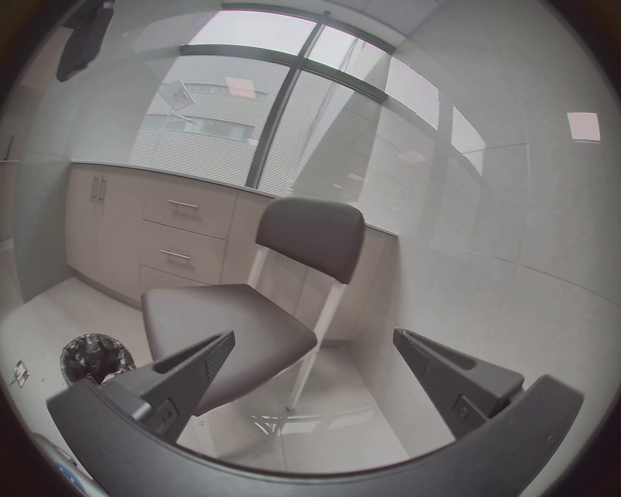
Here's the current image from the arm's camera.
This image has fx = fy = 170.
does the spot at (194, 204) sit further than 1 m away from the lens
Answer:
nope
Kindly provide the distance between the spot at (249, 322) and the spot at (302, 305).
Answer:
About 0.444 m apart.
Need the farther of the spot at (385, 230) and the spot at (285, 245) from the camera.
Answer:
Looks like the spot at (385, 230).
